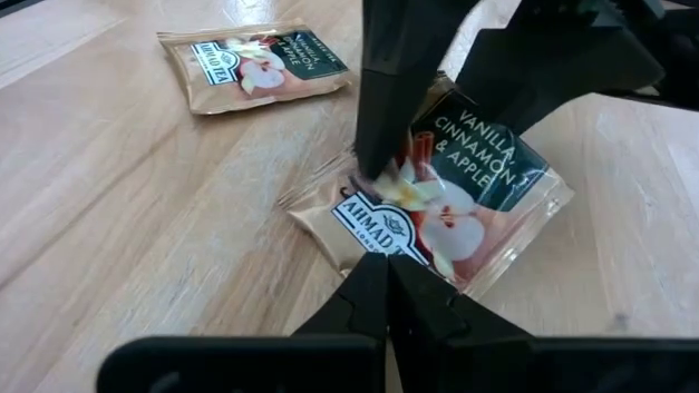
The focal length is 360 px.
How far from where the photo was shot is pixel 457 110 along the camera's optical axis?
13.1cm

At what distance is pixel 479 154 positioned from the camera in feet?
0.417

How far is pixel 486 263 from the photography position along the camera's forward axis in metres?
0.117

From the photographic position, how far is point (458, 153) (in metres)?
0.128

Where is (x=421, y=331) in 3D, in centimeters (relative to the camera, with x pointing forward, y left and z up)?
(6.9, -1.4, -2.6)

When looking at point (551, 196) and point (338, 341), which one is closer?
point (338, 341)

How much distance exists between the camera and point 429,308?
70 millimetres

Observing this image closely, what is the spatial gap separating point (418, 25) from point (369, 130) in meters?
0.035

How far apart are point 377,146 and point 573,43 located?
7.4cm

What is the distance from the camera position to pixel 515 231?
120mm

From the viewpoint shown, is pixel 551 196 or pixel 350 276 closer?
pixel 350 276

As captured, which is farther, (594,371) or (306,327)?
(306,327)

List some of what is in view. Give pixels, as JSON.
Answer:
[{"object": "sachet", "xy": [448, 209]}]

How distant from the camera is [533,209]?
0.122 metres

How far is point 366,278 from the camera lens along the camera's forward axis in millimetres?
83

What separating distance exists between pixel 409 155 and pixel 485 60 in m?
0.047

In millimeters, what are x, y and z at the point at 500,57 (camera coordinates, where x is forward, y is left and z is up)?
(132, -55, 51)

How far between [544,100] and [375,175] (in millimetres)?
66
